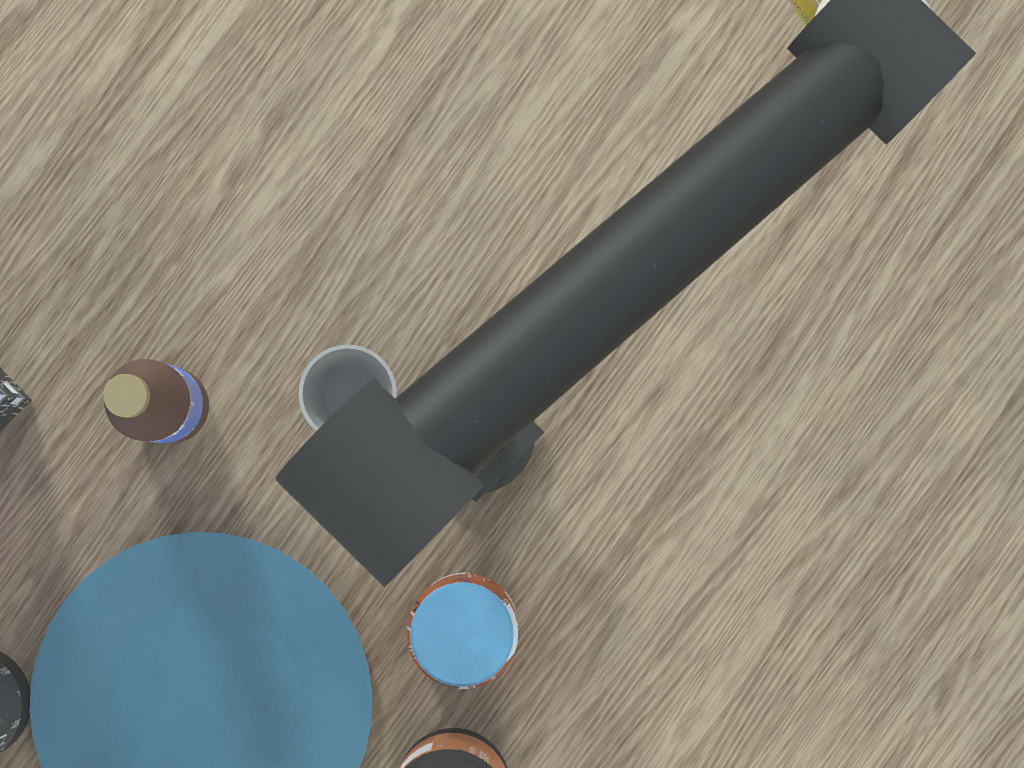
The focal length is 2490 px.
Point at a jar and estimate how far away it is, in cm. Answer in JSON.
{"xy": [463, 631], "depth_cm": 181.5}
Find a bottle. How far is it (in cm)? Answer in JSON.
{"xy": [155, 402], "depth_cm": 176.4}
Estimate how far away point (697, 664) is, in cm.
194.4
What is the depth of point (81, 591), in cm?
192.8
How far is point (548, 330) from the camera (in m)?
1.280
